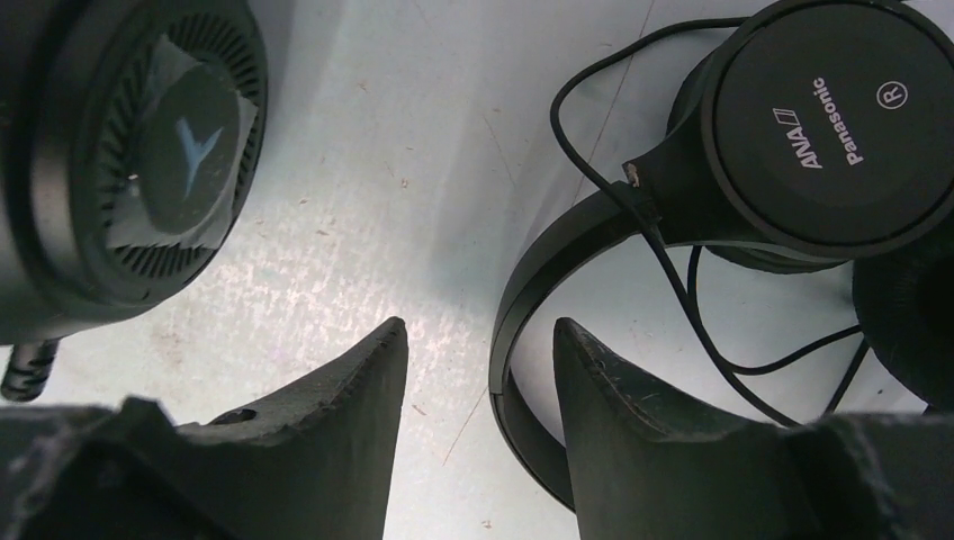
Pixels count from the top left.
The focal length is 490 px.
<question>Say someone nudges the slim all-black headphones located at column 797, row 174 straight away from the middle of the picture. Would it slide left or right?
(1) right
(2) left</question>
<answer>(1)</answer>
<question>If this photo were printed as a transparency, would the earcup located at column 902, row 280 appear on the left or right when viewed face-up?
(1) right
(2) left</question>
<answer>(1)</answer>
<question>To move the earcup located at column 902, row 280 farther from the frame's centre, would a left or right pan of the camera help?
(1) left
(2) right</question>
<answer>(1)</answer>
